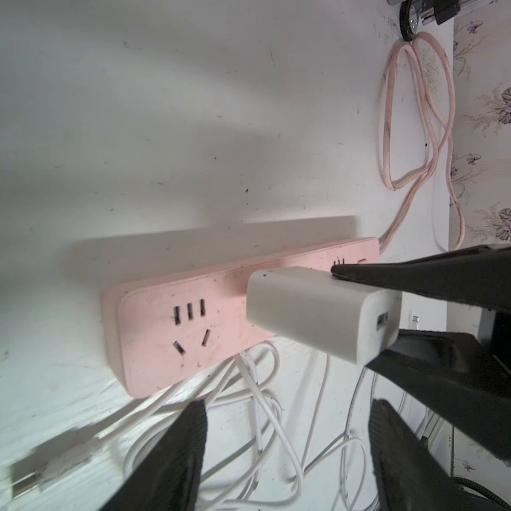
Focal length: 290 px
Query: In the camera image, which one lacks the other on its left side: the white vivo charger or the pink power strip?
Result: The pink power strip
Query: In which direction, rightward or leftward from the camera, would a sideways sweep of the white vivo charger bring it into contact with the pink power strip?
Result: Leftward
